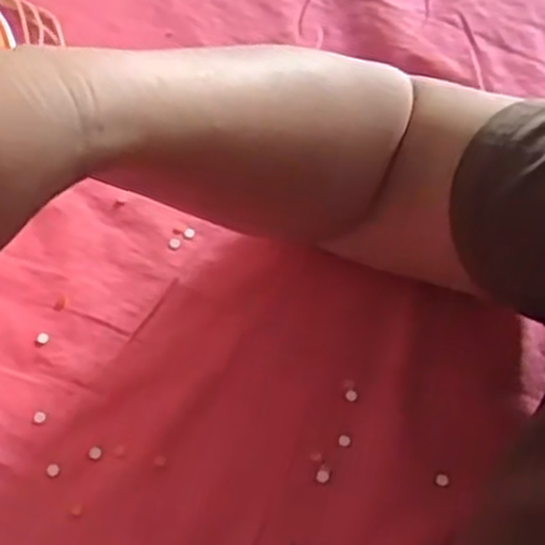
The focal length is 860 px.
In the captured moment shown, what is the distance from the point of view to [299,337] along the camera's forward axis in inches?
16.05

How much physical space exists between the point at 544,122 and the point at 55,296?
0.767ft

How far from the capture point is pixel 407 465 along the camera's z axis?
1.240 ft

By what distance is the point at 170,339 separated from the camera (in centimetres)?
40.5

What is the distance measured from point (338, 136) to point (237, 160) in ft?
0.178

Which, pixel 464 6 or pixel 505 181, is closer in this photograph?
pixel 505 181

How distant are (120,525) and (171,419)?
2.05 inches

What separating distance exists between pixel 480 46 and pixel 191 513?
12.15 inches

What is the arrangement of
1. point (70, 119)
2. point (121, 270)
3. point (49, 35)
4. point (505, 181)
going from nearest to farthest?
point (70, 119) → point (505, 181) → point (121, 270) → point (49, 35)

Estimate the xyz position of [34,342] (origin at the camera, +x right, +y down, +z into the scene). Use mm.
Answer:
(-113, 33, 398)

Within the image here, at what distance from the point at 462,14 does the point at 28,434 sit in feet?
1.128

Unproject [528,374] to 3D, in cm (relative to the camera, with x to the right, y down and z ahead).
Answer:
(11.8, 4.7, 40.5)

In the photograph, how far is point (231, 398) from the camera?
1.292 ft

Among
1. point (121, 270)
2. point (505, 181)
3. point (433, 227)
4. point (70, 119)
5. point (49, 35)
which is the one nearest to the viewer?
point (70, 119)

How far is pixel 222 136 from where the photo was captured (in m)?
0.297

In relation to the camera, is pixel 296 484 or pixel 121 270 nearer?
pixel 296 484

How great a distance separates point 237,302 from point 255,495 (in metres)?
0.093

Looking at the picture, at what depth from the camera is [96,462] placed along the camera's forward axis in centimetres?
37.3

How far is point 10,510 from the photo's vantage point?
36.0 centimetres

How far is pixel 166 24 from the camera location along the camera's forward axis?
50.6cm

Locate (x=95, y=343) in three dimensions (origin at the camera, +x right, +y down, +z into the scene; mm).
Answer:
(-84, 34, 401)

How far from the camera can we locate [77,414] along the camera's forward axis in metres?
0.384

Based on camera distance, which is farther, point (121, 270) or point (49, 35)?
point (49, 35)
